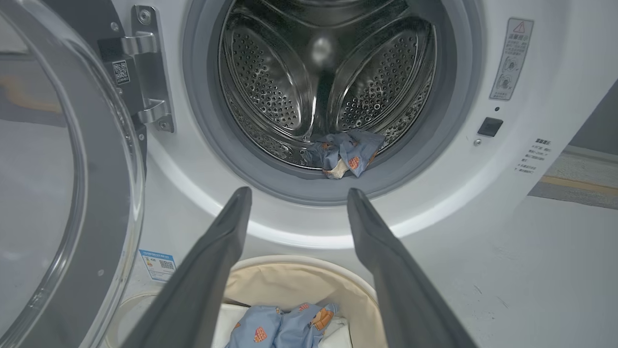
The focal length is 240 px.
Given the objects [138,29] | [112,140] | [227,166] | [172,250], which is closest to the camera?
[112,140]

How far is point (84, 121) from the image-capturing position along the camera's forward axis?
156 millimetres

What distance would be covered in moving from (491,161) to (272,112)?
503mm

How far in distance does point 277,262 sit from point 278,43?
0.48m

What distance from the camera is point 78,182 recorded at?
0.587 ft

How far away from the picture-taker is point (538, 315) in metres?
0.61

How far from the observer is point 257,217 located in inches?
15.10

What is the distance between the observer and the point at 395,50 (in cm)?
51.7

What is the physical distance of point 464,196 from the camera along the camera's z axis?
32.7cm

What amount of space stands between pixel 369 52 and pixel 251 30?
0.886ft

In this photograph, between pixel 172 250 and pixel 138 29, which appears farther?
pixel 172 250

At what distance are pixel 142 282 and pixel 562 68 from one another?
747mm

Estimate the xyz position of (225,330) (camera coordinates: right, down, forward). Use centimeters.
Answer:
(-13.1, 24.7, 37.4)

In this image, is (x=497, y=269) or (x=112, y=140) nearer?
(x=112, y=140)

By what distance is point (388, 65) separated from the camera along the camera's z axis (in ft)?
1.76

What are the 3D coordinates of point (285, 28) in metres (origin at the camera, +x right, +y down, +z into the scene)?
(-0.052, -0.326, 0.524)

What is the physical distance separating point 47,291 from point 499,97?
0.47m

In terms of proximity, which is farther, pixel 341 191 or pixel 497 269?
pixel 497 269

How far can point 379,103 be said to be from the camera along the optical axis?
58.1cm

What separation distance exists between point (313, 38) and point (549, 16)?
423 millimetres

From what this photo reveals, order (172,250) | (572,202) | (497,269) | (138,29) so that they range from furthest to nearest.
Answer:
(572,202), (497,269), (172,250), (138,29)

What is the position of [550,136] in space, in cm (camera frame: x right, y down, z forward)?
(27.9, -4.3, 26.5)

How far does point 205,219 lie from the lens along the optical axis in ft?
1.20
